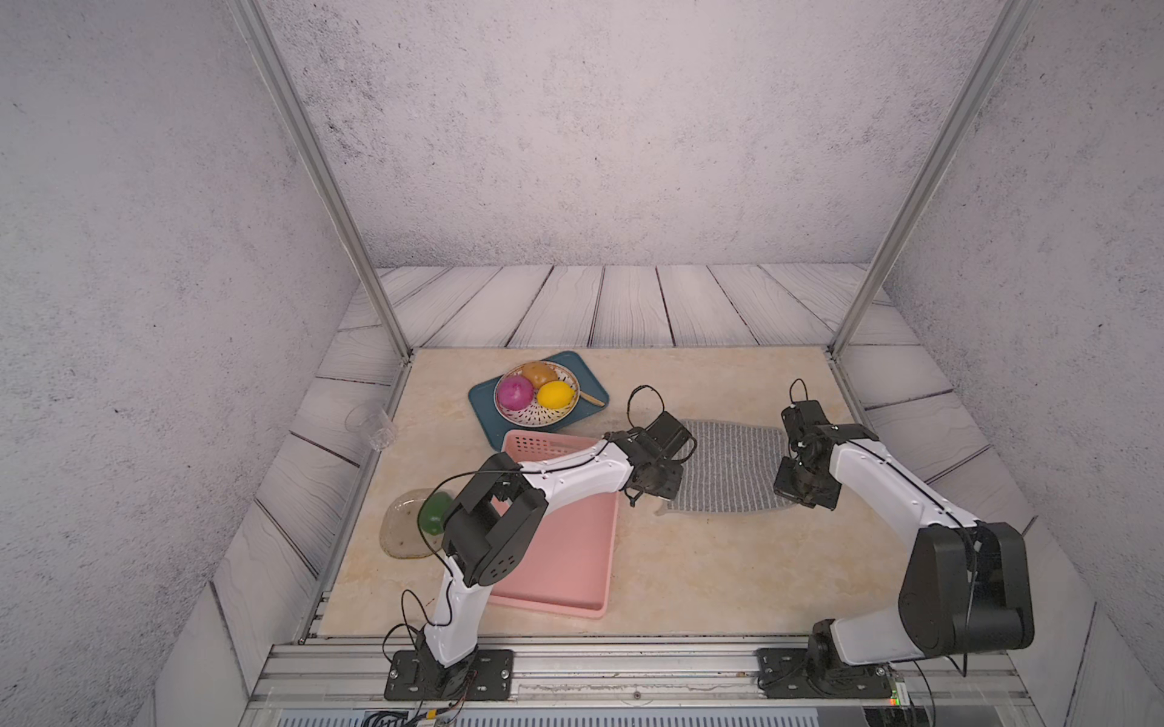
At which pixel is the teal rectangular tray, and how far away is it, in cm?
(587, 382), 115.4 cm
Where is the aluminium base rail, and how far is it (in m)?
(498, 671), 0.741 m
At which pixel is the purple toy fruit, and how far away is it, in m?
(514, 392), 1.057 m
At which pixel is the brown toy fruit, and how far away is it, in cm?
(539, 374), 111.0 cm
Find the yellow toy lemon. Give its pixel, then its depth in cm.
(553, 394), 108.3 cm
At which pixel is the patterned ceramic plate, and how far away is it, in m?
(534, 415), 1.084 m
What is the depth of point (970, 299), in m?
0.834
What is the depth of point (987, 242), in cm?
79.2
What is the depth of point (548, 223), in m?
1.000
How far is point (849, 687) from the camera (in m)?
0.688
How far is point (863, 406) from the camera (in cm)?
116.4
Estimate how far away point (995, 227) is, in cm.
77.9
